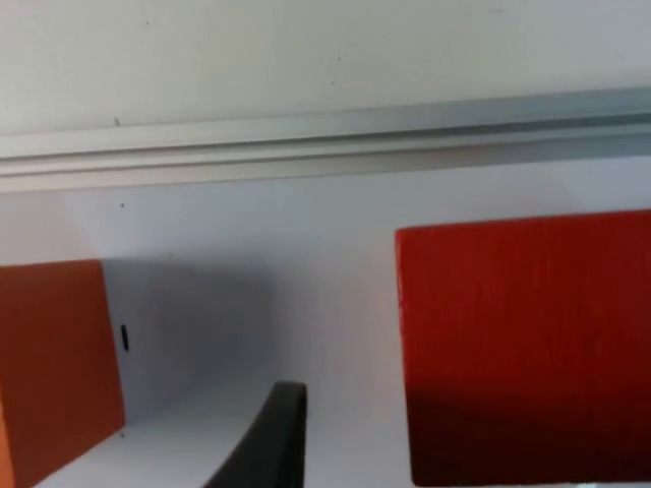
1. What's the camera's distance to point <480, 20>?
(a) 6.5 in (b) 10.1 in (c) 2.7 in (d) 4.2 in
a
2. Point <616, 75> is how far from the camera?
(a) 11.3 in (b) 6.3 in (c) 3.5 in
b
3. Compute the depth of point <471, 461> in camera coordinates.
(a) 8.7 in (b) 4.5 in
b
